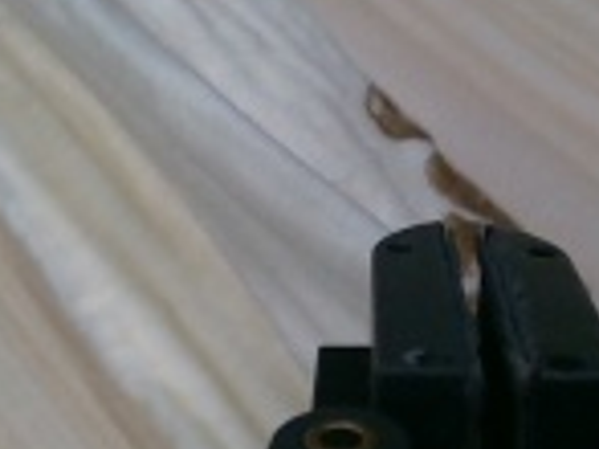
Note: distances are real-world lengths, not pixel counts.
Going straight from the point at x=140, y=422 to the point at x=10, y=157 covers 2.6 inches.
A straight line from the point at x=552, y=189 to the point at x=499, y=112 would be 0.8 inches long.
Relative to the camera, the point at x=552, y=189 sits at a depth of 6.7 inches.
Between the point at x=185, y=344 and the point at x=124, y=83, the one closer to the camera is the point at x=185, y=344.
